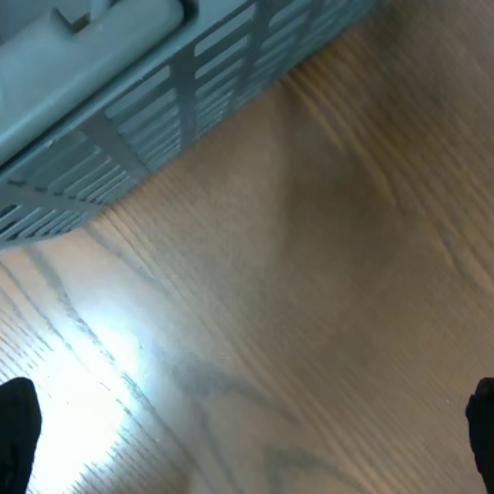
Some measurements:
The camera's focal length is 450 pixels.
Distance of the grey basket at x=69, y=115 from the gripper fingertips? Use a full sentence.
The distance from the fingertips to the grey basket at x=69, y=115 is 89 millimetres.
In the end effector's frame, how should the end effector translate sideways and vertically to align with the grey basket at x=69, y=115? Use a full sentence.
To center the grey basket at x=69, y=115 on the tool axis, the gripper moves 49 millimetres left and 51 millimetres up.
